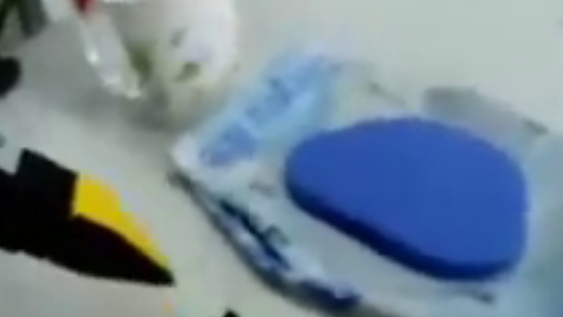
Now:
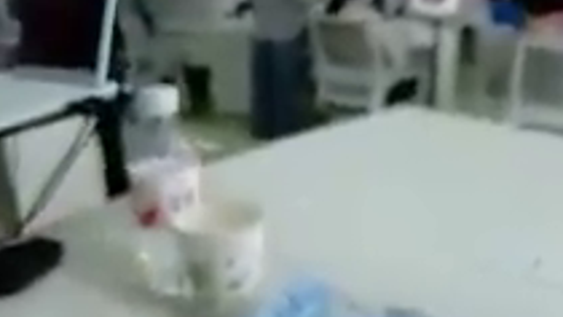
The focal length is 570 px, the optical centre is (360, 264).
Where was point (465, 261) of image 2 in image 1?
[549, 29]
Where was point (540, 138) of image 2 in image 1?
out of view
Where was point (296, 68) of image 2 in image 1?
out of view
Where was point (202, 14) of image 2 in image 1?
out of view
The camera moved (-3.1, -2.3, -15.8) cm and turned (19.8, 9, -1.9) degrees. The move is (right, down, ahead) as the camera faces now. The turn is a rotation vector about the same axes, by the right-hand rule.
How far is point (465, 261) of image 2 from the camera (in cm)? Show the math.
Match in image 1: (549, 29)
Lens distortion: too large to triangulate
Estimated depth ≈ 55.4 cm
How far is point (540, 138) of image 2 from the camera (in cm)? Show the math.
Match in image 1: out of view, so can't triangulate
Estimated depth ≈ 100.2 cm
